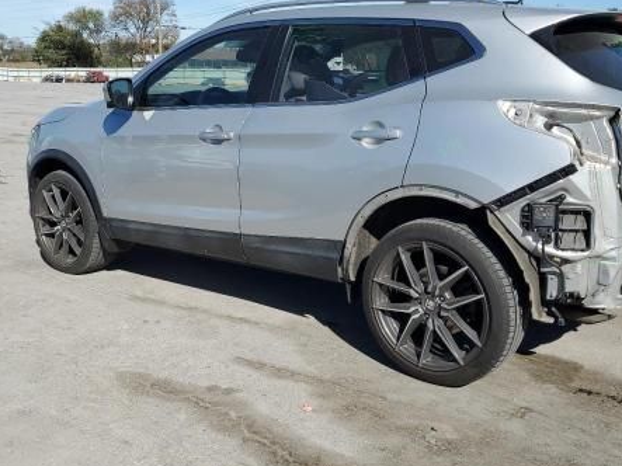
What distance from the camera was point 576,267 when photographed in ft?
10.8

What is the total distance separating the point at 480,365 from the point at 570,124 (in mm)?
1250

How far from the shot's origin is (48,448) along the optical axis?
3245mm

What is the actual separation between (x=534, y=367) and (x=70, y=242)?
365 centimetres

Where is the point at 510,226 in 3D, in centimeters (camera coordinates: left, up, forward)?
(-93, 3, 336)

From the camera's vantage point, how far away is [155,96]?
5028 mm

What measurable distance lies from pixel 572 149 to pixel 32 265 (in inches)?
180

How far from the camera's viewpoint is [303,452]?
3.19 m

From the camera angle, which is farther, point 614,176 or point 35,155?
point 35,155

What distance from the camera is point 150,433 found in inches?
133

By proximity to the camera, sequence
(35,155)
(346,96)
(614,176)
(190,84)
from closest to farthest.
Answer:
(614,176)
(346,96)
(190,84)
(35,155)

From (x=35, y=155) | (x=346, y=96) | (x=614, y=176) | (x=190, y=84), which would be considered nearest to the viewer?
(x=614, y=176)

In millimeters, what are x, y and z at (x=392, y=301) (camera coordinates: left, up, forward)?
(-442, -368, 3927)

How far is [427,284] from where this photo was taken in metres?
3.73

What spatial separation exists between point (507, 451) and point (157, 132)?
3.02 m

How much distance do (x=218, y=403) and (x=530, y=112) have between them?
6.78 feet

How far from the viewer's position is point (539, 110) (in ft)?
10.9

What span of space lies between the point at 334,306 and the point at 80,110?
97.5 inches

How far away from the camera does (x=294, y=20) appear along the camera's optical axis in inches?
171

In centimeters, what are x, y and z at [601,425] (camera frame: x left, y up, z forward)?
(-136, -90, 337)

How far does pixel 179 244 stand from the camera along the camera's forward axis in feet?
16.1
